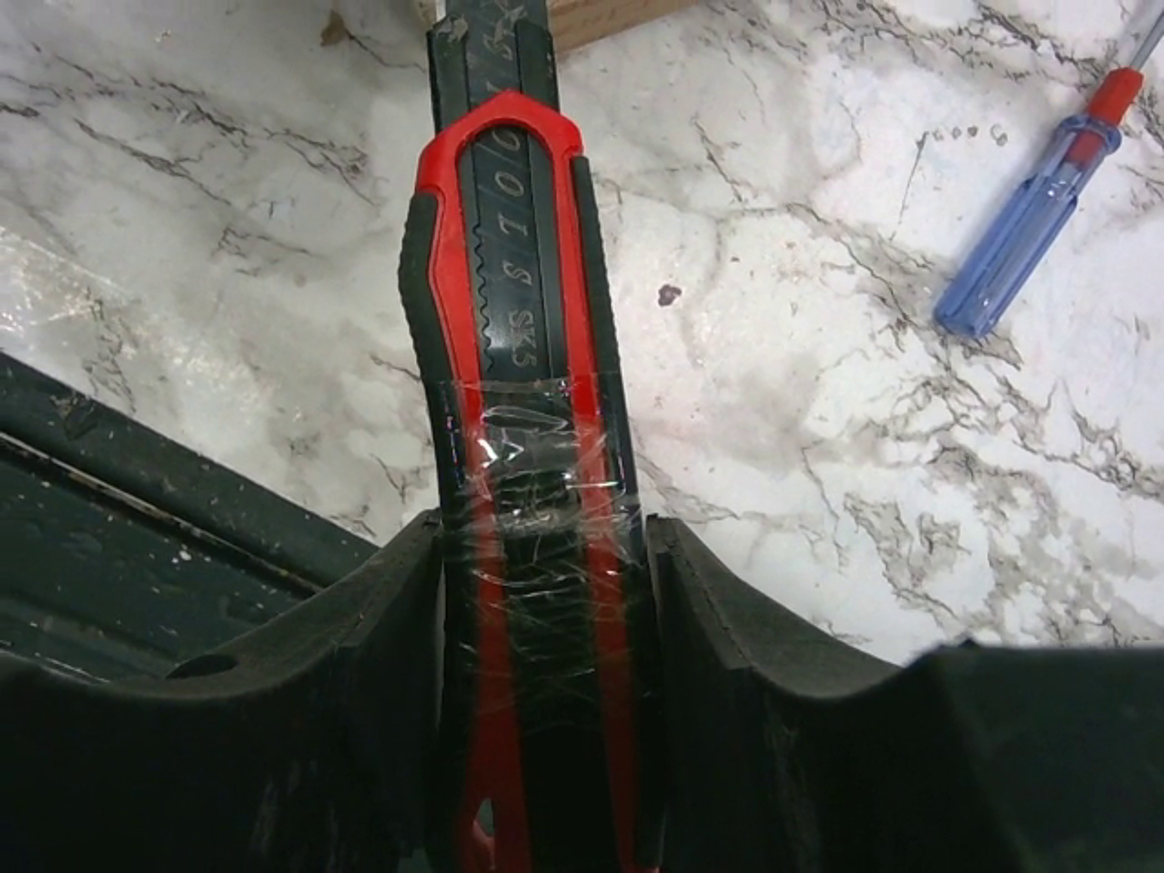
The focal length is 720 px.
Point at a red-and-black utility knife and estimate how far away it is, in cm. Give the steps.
Position in the image: (548, 786)
Endpoints: (435, 441), (628, 432)
Span in pixels = √((628 − 435)² + (441 − 432)²) = 193 px
Physical span ≈ 3.0 cm
Distance = focal length × physical span / span in pixels = 720 × 3.0 / 193 = 11.2 cm
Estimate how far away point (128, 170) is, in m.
0.224
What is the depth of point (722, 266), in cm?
27.6
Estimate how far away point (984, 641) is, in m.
0.348
